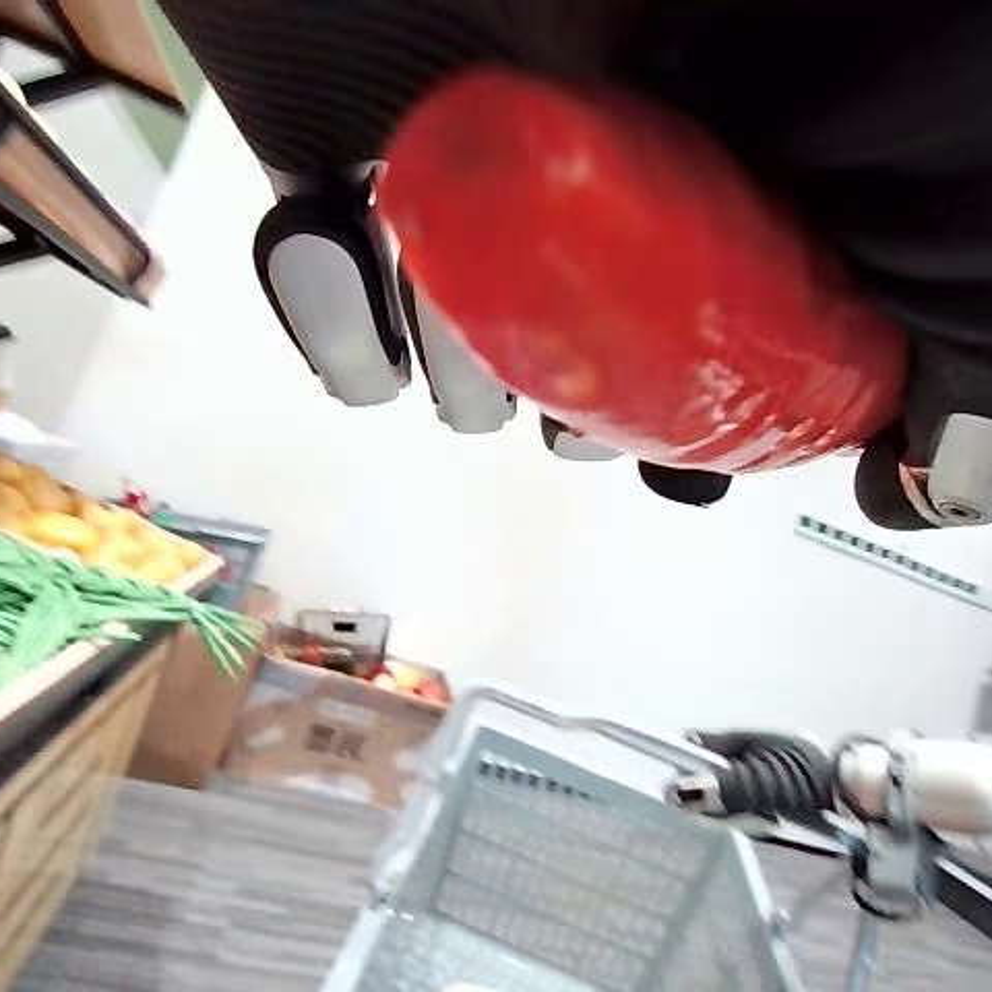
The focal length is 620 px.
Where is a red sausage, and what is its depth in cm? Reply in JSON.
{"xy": [643, 280], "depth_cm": 5.5}
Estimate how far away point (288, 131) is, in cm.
7.2
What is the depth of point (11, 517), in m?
0.869
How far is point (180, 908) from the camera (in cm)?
116.6
